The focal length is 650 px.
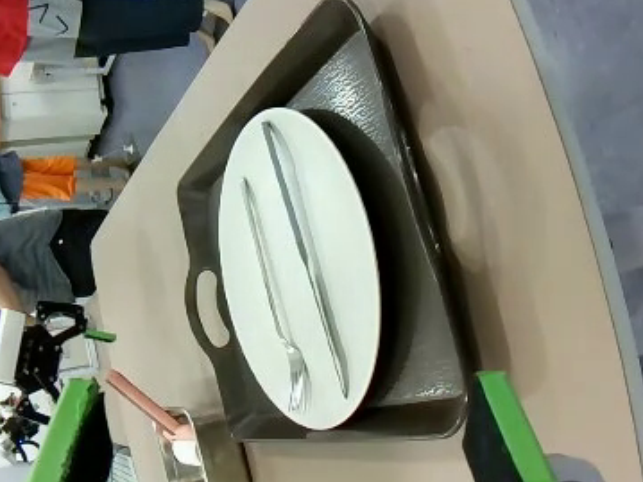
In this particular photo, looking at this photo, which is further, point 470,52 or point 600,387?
point 470,52

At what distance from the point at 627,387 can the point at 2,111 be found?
431.3 cm

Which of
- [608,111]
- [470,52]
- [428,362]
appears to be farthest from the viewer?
[608,111]

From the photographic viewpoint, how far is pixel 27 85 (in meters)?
3.924

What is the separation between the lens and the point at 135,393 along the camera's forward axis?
763 millimetres

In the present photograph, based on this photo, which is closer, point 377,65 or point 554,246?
point 554,246

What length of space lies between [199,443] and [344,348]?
290 mm

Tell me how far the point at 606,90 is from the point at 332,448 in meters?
0.961

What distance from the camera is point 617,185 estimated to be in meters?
1.181

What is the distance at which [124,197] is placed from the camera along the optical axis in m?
1.032

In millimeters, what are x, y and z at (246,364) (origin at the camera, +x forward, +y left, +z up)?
(664, 78, -129)

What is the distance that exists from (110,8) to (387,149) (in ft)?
6.780

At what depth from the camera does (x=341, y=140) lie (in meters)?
0.465

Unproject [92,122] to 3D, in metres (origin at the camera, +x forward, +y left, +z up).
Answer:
(4.256, 1.588, 0.816)

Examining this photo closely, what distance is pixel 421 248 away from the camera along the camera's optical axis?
1.311ft

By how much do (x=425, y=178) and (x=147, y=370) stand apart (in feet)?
2.534

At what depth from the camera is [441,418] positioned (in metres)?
0.393

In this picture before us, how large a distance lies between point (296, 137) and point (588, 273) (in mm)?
254

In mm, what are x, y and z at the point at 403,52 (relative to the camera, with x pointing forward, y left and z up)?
(400, -53, 120)

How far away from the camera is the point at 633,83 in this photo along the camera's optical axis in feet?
3.656

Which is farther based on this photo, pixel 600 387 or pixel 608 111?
pixel 608 111

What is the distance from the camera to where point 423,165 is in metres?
0.398

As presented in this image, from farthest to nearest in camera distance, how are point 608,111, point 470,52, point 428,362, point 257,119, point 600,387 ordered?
point 608,111, point 257,119, point 428,362, point 470,52, point 600,387
